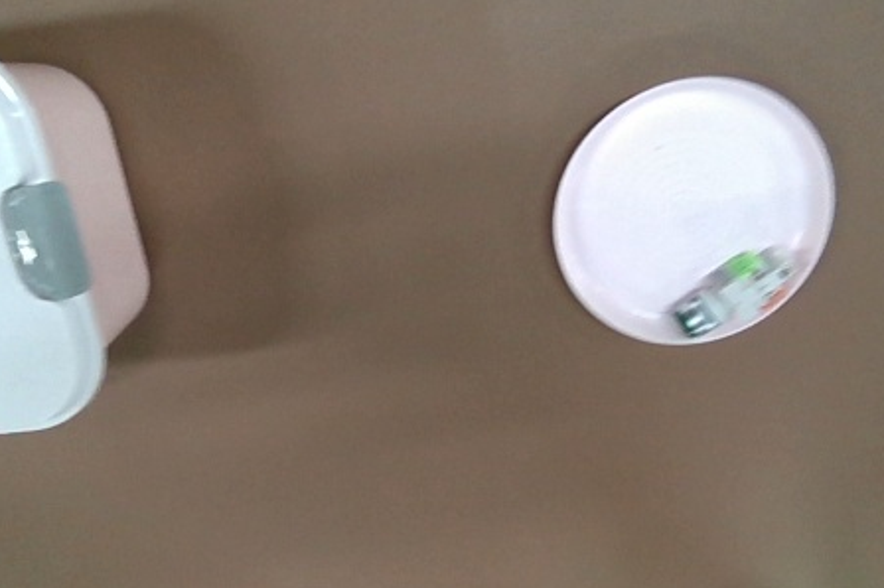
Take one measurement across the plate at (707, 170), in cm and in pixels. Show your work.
Actual size ≈ 18.8 cm
Opposite edges: (555, 211), (831, 211)
Size in pixels = 831 - 555 = 276 px
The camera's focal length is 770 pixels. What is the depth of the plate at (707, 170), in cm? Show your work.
Depth = focal length × actual size / size in pixels = 770 × 18.8 / 276 = 52.4 cm
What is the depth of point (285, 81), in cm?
53.3
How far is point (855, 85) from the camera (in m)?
0.499
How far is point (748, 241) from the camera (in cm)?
54.2
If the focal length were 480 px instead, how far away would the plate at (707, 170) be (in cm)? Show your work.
Depth = focal length × actual size / size in pixels = 480 × 18.8 / 276 = 32.7 cm
